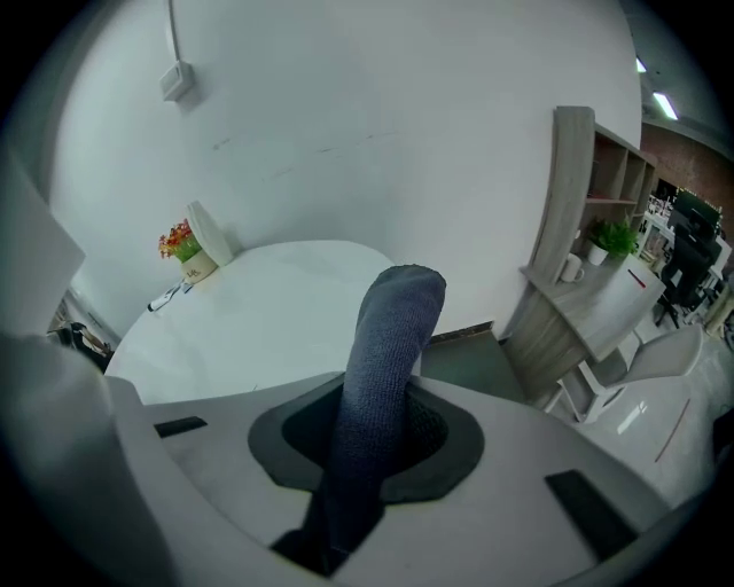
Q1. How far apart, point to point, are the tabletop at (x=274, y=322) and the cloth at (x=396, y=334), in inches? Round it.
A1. They're about 7 in apart.

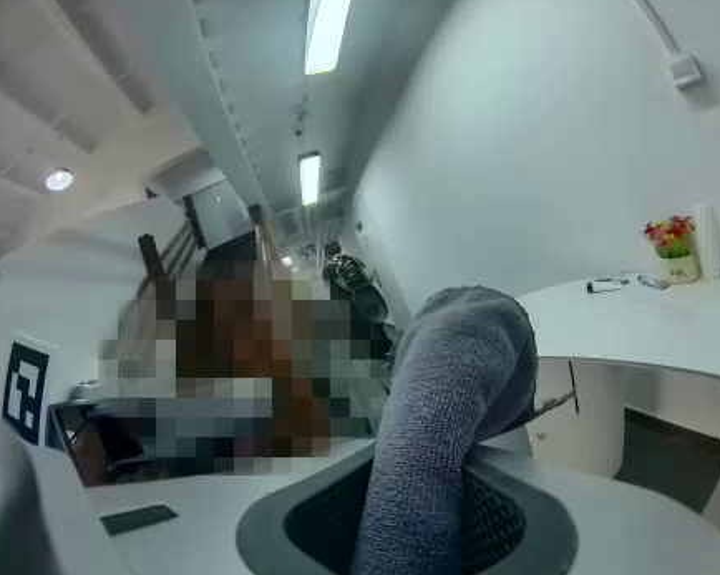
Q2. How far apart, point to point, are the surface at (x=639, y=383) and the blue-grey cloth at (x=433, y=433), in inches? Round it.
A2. They're about 58 in apart.

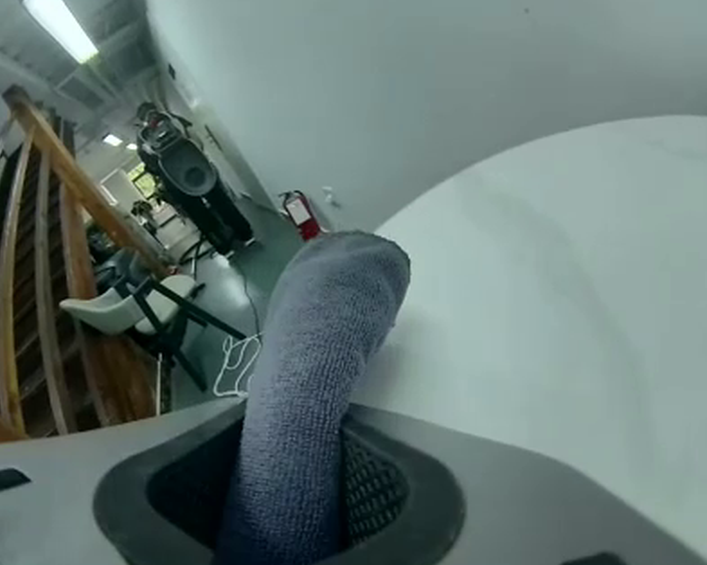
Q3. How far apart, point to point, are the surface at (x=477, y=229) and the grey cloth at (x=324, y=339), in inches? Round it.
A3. They're about 7 in apart.

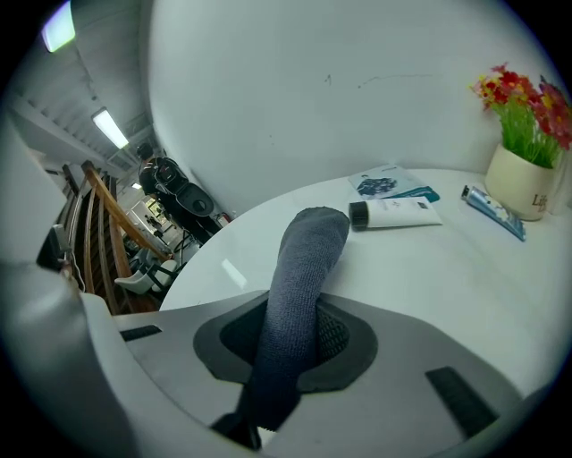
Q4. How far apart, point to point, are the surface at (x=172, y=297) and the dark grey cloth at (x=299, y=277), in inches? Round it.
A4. They're about 13 in apart.

